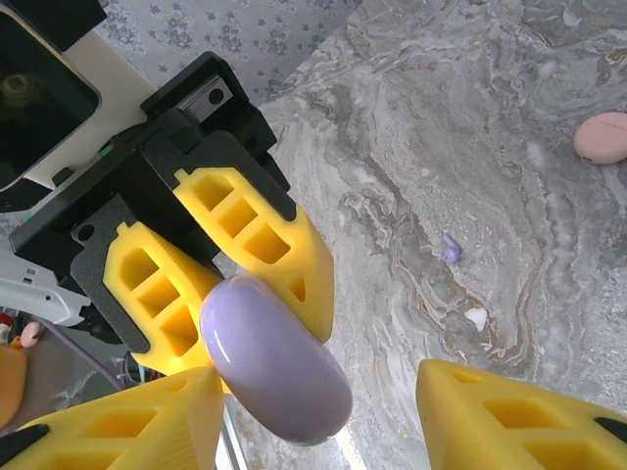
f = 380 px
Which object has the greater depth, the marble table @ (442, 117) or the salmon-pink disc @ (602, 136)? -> marble table
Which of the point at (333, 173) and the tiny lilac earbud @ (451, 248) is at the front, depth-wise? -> tiny lilac earbud @ (451, 248)
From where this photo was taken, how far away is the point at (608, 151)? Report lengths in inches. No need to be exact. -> 13
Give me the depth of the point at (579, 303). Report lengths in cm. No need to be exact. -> 32
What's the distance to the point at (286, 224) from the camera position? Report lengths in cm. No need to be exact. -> 11
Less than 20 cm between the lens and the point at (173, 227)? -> yes
